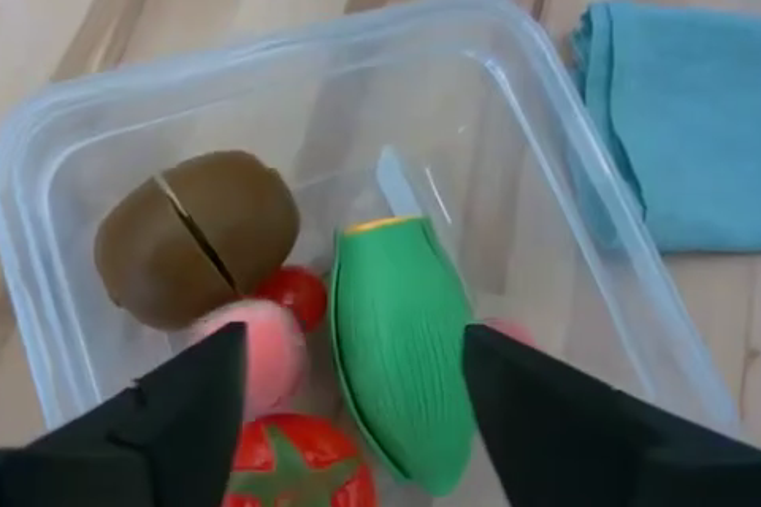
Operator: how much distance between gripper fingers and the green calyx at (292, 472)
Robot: 51 mm.
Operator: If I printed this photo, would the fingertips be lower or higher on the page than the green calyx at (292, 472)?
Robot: Higher.
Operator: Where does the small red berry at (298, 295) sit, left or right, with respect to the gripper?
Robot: Left.
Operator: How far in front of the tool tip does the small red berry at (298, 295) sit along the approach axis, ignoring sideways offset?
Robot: 57 mm.
